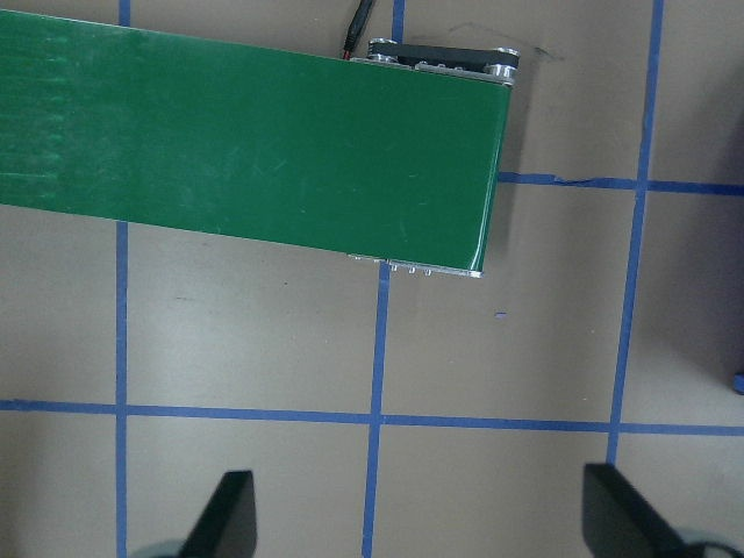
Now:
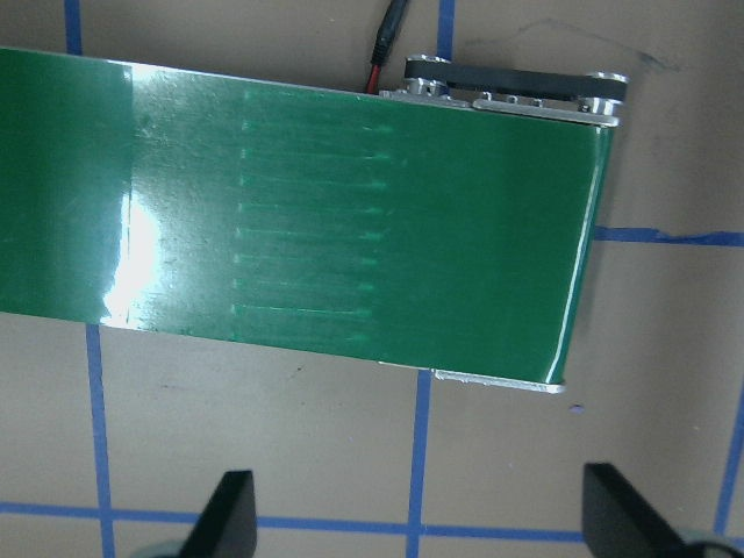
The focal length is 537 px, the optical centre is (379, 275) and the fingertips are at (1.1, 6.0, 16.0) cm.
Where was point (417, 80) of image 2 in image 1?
[377, 56]
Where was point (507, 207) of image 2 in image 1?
[435, 141]
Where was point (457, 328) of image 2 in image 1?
[402, 227]
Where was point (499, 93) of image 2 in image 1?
[433, 63]
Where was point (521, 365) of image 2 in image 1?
[451, 255]
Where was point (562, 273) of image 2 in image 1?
[477, 189]
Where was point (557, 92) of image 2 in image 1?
[471, 62]
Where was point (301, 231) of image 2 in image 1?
[281, 153]
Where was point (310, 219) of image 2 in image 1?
[288, 144]
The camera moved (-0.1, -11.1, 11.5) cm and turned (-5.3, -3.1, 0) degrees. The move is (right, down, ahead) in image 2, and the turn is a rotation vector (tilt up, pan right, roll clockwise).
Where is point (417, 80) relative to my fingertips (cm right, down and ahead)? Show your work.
In image 1: (377, 56)
Lens distortion: small
Without the rotation = (377, 56) rotated by (5.3, 3.1, 0) degrees = (407, -5)
Shift in y = -5 - 80 = -85 px
Pixels from centre = -5 - 275 = -280 px
Depth = (focal length × move down - pixels from centre × move ahead) / shift = (537 × (-11.1) - (-280) × 11.5) / (-85) = (-5960.7 - (-3220)) / (-85) = -2740.7 / (-85) = 32.2 cm
Right of the camera = (x - centre x) × depth / focal length = (417 - 379) × 32.2 / 537 = 2.3 cm
Down from the camera = (y - centre y) × depth / focal length = (80 - 275) × 32.2 / 537 = -11.7 cm
From the fingertips = (right, down, depth) - fingertips = (2.3, -11.7, 32.2) - (1.1, 6.0, 16.0) = (1.2, -17.7, 16.2) cm
Between the fingers? no
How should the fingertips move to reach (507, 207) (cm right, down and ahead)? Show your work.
In image 1: (435, 141)
Lens distortion: small
Without the rotation = (435, 141) rotated by (5.3, 3.1, 0) degrees = (467, 86)
Shift in y = 86 - 207 = -121 px
Pixels from centre = 86 - 275 = -189 px
Depth = (focal length × move down - pixels from centre × move ahead) / shift = (537 × (-11.1) - (-189) × 11.5) / (-121) = (-5960.7 - (-2173.5)) / (-121) = -3787.2 / (-121) = 31.3 cm
Right of the camera = (x - centre x) × depth / focal length = (507 - 379) × 31.3 / 537 = 7.5 cm
Down from the camera = (y - centre y) × depth / focal length = (207 - 275) × 31.3 / 537 = -4.0 cm
From the fingertips = (right, down, depth) - fingertips = (7.5, -4.0, 31.3) - (1.1, 6.0, 16.0) = (6.4, -10.0, 15.3) cm
Between the fingers? no
